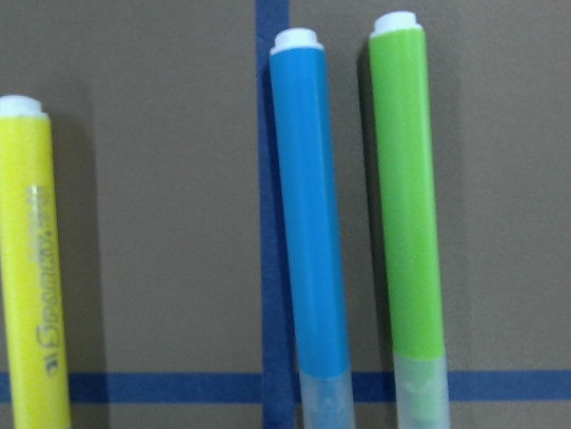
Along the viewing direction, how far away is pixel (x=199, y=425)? 154 mm
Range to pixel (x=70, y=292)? 149 mm
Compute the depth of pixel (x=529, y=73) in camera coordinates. 143 mm
